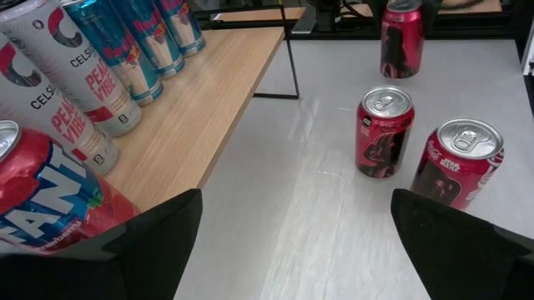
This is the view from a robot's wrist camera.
- For the red cola can @ column 386, row 112 to be kept by the crop, which half of the frame should be trimmed off, right or left?
- left
- Switching sharp focus from the red Fanta can @ column 62, row 205 to the red cola can @ column 386, row 112, should the focus distance move nearer or farther?
- farther
- If a crop mistakenly cut the red Coca-Cola can @ column 462, row 157 out of the photo, which half was kept, right or left?
- left
- If the arm picks up the red Fanta can @ column 62, row 205 and sets it down on the red Coca-Cola can @ column 462, row 157, is its sideways motion in the image leftward?
- no
- Would sliding the red cola can @ column 386, row 112 rightward in the image start closing the horizontal gap to the red Fanta can @ column 62, row 205?
- no
- When the blue can @ column 184, row 17 is dragged toward the photo's centre, which side of it trails, left or right?
- left
